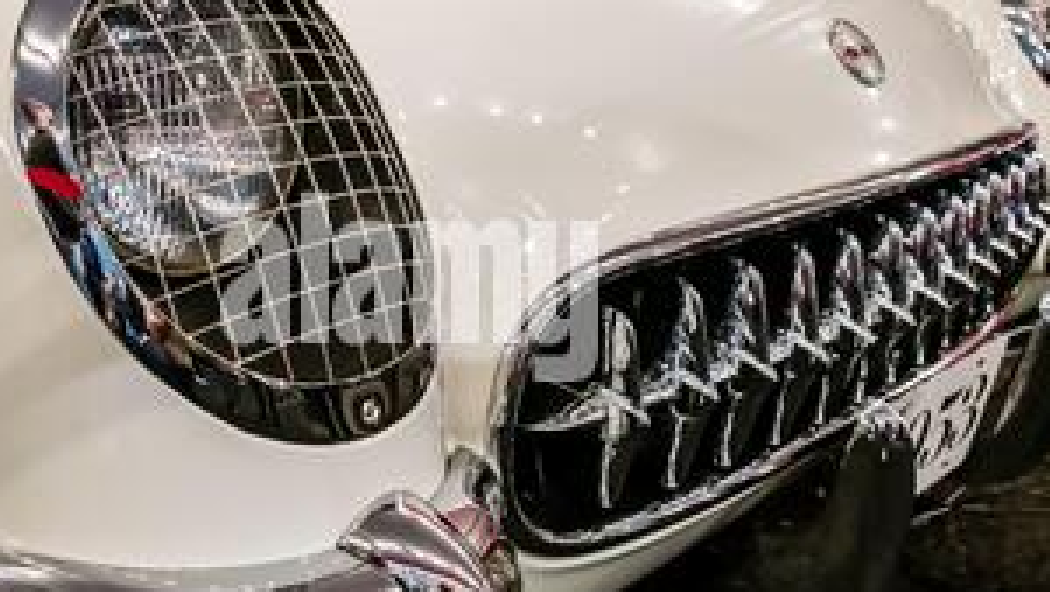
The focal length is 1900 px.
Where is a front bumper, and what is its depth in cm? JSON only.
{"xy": [477, 579], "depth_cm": 165.4}
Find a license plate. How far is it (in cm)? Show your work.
Pixel: (950, 411)
Opposite edges: (918, 492), (992, 341)
Size in the image = sqrt((992 - 918)^2 + (492 - 341)^2) = 168 px
True size: about 20.2 cm
Distance = focal length * true size / size in the image = 1900 * 20.2 / 168 = 228.5 cm
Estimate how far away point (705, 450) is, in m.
2.041
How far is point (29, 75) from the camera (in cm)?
163.5
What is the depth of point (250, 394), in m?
1.658
